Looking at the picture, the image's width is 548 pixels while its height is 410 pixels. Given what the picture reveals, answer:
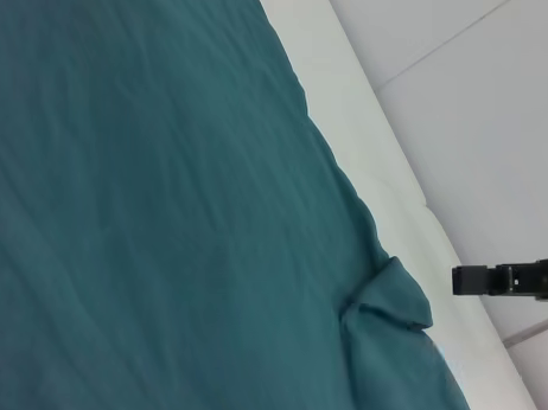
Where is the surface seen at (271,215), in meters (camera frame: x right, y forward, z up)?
(-0.002, 0.475, -0.007)

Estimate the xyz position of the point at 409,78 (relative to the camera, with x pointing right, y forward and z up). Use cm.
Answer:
(18.0, 95.9, 16.8)

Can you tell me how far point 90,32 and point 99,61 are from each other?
0.068ft

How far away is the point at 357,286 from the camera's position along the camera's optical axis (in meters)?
0.534

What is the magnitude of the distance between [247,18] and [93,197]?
1.244ft

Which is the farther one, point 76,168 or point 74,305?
point 76,168

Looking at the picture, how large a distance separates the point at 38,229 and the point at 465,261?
2.245 ft

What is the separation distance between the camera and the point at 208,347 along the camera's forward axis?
0.335m

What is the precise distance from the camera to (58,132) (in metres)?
0.330

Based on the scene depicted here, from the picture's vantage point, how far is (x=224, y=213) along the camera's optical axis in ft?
1.381

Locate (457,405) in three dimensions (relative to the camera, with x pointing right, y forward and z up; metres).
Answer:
(0.131, 0.518, -0.144)

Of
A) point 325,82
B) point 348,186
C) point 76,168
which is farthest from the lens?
point 325,82

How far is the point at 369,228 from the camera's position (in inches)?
23.59

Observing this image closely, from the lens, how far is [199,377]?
318 mm

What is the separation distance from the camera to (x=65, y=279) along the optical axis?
28.1 centimetres

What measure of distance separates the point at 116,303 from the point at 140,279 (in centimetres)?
2.4

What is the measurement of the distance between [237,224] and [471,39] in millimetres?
603

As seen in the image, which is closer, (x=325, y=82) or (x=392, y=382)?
(x=392, y=382)

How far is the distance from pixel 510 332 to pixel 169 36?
55.8 centimetres

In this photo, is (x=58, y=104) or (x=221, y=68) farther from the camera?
(x=221, y=68)

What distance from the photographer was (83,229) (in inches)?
12.06

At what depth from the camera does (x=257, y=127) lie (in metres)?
0.543

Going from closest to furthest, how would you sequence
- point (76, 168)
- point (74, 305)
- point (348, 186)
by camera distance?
1. point (74, 305)
2. point (76, 168)
3. point (348, 186)
